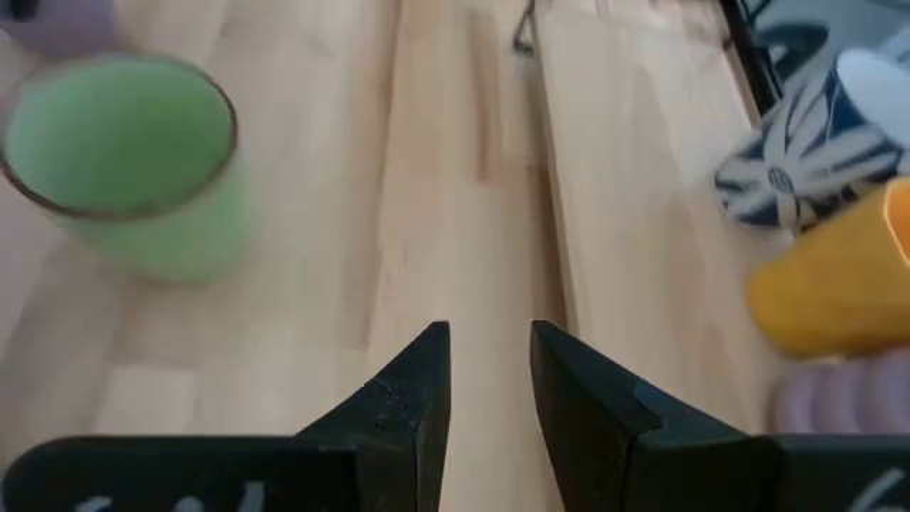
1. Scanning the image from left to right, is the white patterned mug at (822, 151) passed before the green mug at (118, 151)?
no
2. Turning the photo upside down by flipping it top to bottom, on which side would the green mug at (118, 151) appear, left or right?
left
